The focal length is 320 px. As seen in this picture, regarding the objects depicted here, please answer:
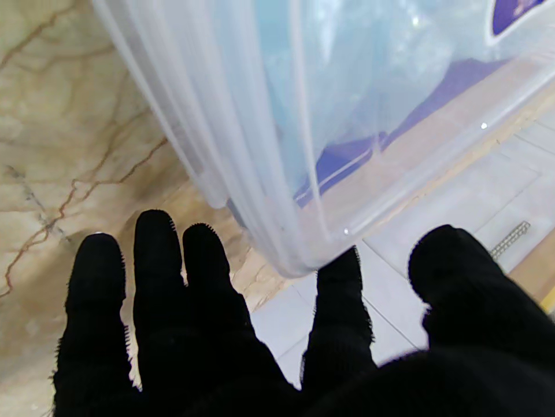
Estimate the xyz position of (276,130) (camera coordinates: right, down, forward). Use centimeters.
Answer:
(-0.1, -3.1, 12.8)

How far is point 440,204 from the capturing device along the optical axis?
0.419m

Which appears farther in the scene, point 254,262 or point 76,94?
point 254,262

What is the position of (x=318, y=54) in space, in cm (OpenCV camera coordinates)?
(1.6, -6.1, 12.8)

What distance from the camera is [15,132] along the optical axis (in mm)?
96

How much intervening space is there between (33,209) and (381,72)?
16.7cm

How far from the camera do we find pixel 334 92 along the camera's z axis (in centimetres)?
14.4

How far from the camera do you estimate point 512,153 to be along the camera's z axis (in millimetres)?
474

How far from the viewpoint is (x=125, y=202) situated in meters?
0.139

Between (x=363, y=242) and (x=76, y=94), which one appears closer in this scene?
(x=76, y=94)

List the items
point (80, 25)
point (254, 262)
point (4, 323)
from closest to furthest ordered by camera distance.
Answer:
point (80, 25) < point (4, 323) < point (254, 262)

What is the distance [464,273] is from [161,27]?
0.339ft

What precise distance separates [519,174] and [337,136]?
0.408 m

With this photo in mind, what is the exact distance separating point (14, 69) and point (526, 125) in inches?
24.29

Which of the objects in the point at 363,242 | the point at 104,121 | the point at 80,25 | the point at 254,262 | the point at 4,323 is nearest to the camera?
the point at 80,25

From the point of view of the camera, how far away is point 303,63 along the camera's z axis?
0.123 meters

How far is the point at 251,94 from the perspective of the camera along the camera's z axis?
112 millimetres

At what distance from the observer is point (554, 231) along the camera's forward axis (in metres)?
0.388

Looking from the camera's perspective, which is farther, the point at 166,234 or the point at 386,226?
the point at 386,226

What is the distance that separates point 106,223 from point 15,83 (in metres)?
0.068

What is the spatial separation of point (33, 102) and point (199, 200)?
0.087 metres

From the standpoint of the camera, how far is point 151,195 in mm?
145

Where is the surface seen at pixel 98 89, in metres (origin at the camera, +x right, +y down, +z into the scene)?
(-0.064, -0.042, 0.105)
